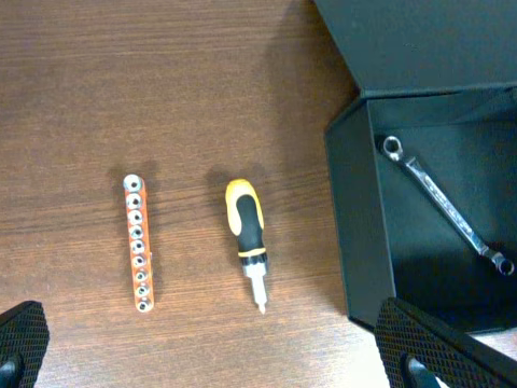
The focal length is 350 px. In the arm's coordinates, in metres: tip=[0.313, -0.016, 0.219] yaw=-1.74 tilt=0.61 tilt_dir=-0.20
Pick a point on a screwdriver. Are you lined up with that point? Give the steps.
Screwdriver: pixel (246, 216)
Going straight down, the gripper lands at: (207, 270)
Offset right in the picture ≈ 0.032 m
Offset up in the picture ≈ 0.048 m
Picture right, in the arm's axes = (cos(yaw), sin(yaw)) = (cos(-1.74), sin(-1.74)) = (-0.168, -0.986)
Picture up, in the arm's axes = (-sin(yaw), cos(yaw)) = (0.986, -0.168)
Move = offset right × picture right + offset up × picture up = 0.032 × (-0.168, -0.986) + 0.048 × (0.986, -0.168) = (0.042, -0.040) m
Goal = tip + move = (0.313, -0.016) + (0.042, -0.040) = (0.355, -0.056) m
Length of the move = √(0.042² + (-0.040)²) = 0.058 m
Lined up (within 0.02 m)? 0.058 ≥ 0.02, so no
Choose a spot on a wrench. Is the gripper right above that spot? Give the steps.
Wrench: pixel (391, 146)
Going straight down, the gripper lands at: (207, 270)
Offset right in the picture ≈ 0.179 m
Offset up in the picture ≈ 0.121 m
Picture right, in the arm's axes = (cos(yaw), sin(yaw)) = (cos(-1.74), sin(-1.74)) = (-0.168, -0.986)
Picture up, in the arm's axes = (-sin(yaw), cos(yaw)) = (0.986, -0.168)
Move = offset right × picture right + offset up × picture up = 0.179 × (-0.168, -0.986) + 0.121 × (0.986, -0.168) = (0.089, -0.197) m
Goal = tip + move = (0.313, -0.016) + (0.089, -0.197) = (0.402, -0.213) m
Length of the move = √(0.089² + (-0.197)²) = 0.216 m
Lined up (within 0.02 m)? 0.216 ≥ 0.02, so no
